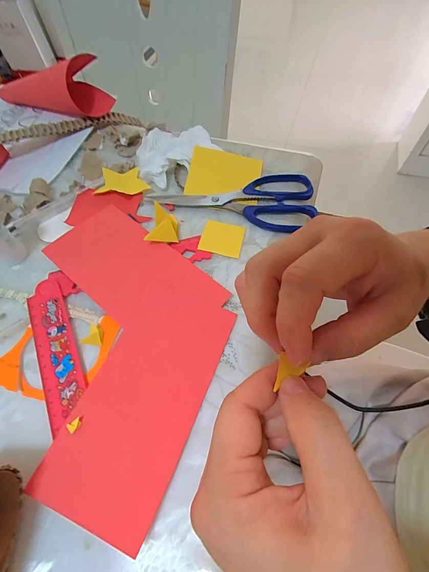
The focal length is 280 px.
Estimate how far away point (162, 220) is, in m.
0.269
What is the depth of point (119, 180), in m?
0.330
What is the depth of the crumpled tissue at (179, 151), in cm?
35.7
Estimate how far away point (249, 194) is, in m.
0.313
